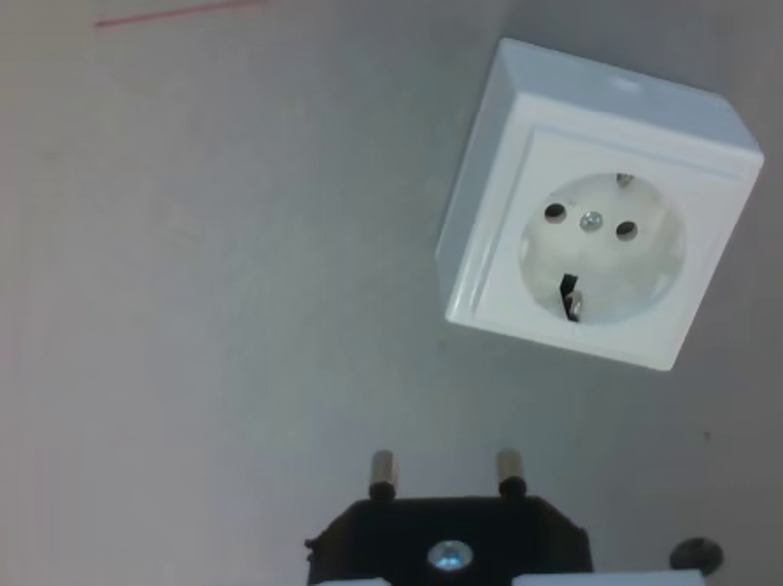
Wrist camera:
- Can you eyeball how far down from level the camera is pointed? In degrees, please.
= 65
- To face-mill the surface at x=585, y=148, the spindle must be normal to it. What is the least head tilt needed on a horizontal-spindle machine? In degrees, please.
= 85
